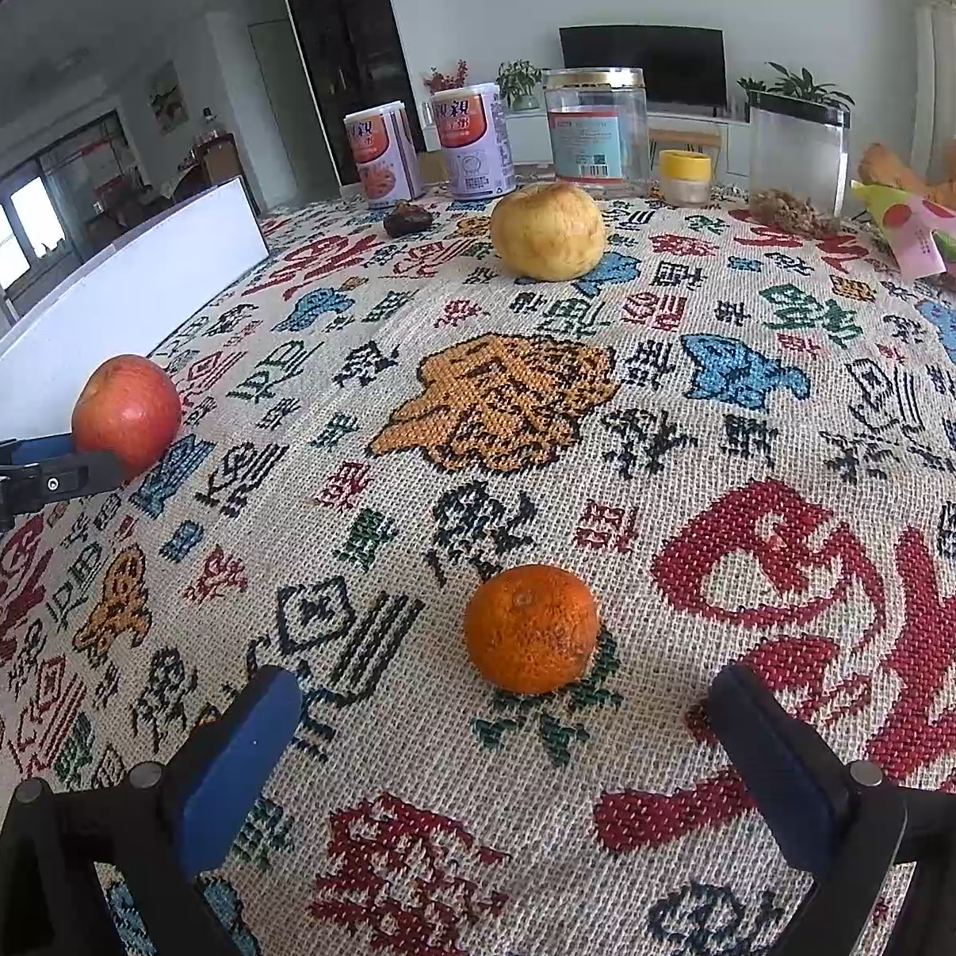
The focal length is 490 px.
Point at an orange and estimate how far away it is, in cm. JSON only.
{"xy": [532, 625], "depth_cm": 10.6}
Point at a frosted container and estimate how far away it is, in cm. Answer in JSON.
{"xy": [792, 170], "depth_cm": 25.0}
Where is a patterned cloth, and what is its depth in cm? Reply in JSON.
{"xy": [801, 464], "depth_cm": 14.1}
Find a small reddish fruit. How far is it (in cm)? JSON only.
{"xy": [127, 411], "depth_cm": 18.2}
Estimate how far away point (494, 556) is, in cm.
14.6
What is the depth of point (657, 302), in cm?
22.0
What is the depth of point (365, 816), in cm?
10.3
